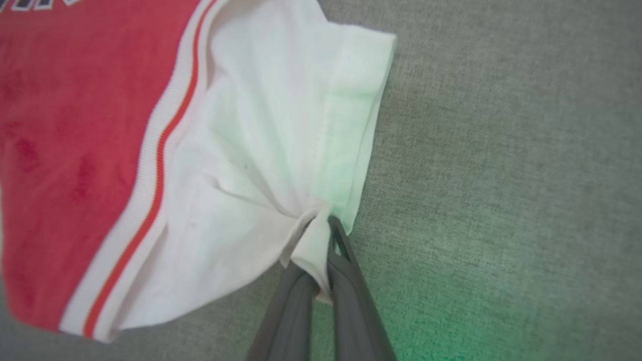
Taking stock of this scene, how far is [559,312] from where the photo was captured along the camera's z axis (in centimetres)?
7.9

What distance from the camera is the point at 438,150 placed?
9.1cm

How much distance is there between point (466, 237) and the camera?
8.5cm

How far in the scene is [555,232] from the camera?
0.083m

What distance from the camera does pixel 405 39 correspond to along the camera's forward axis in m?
0.099

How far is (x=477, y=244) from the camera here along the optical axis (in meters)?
0.085

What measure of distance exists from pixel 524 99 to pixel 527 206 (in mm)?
41

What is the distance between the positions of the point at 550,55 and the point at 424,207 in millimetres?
82

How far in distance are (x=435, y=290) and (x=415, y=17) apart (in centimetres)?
10.6

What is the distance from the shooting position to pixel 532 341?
78mm

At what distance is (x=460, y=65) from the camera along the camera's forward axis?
96 millimetres

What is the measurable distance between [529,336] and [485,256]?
0.029 metres

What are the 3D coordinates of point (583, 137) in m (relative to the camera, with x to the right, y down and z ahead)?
(0.099, -0.016, 0.089)

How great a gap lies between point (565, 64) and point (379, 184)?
9.0cm

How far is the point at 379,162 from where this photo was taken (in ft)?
0.303

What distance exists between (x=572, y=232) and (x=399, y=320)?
0.221 ft

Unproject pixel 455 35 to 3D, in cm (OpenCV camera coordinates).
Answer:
(5.5, -5.8, 9.8)

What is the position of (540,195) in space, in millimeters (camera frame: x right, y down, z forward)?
(79, 6, 86)
